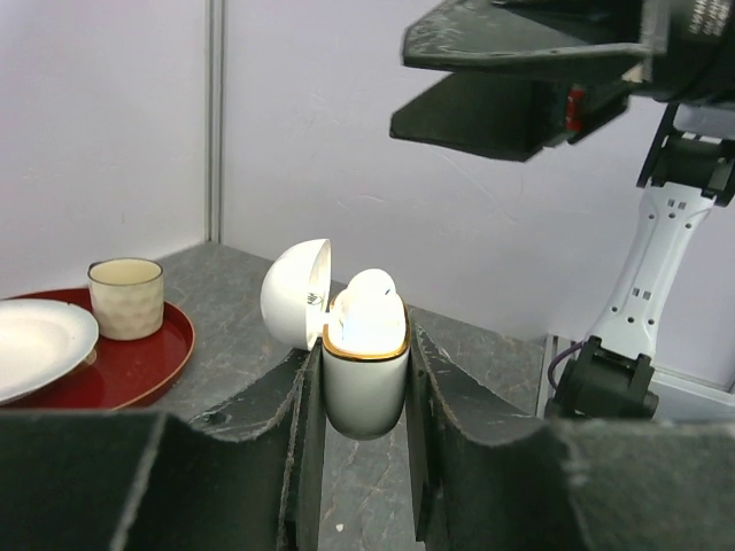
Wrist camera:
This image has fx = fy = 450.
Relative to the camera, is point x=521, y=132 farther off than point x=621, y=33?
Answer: yes
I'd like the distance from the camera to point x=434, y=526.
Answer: around 76 millimetres
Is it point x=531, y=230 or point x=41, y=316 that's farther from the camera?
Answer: point x=531, y=230
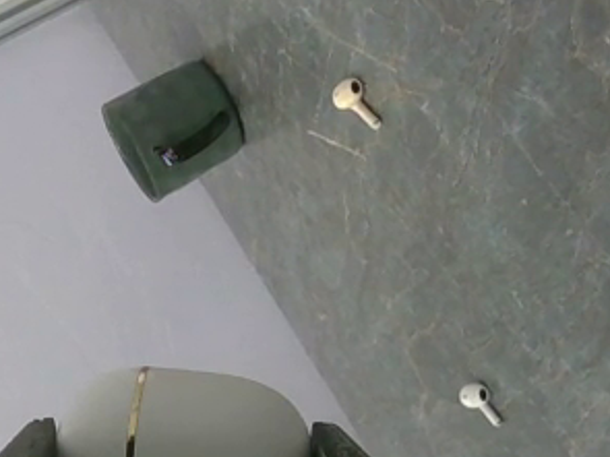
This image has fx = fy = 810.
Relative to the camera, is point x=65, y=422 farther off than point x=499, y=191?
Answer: no
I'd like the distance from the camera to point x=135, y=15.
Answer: around 777 millimetres
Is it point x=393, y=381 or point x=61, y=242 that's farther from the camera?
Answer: point x=61, y=242
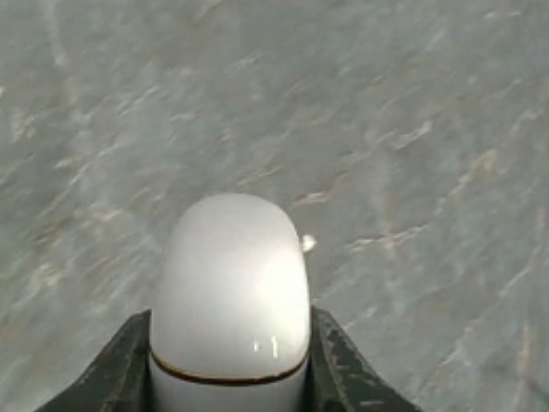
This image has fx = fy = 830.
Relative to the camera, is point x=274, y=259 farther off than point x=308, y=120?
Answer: no
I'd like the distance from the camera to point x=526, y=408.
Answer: around 458 millimetres
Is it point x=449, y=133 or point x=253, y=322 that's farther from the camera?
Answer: point x=449, y=133
